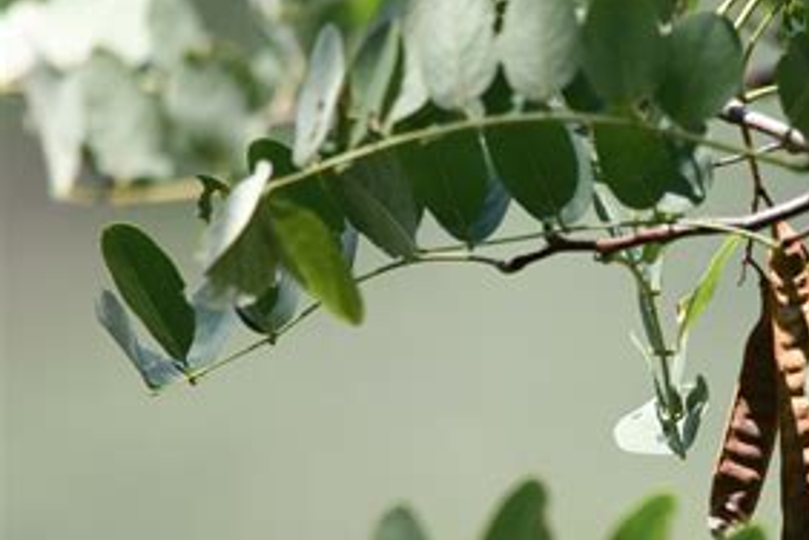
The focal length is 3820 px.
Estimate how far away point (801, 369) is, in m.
0.904
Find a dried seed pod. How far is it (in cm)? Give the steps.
Location: (747, 429)
Edges: (727, 532), (767, 288)
Size in pixels = √((767 − 727)² + (532 − 288)²) = 247 px
Actual size ≈ 5.9 cm
Distance from the camera = focal length × actual size ÷ size in pixels = 3820 × 5.9 ÷ 247 = 91.2 cm
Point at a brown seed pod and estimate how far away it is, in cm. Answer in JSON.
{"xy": [798, 406], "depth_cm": 90.2}
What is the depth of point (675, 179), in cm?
89.7
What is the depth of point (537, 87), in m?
0.866
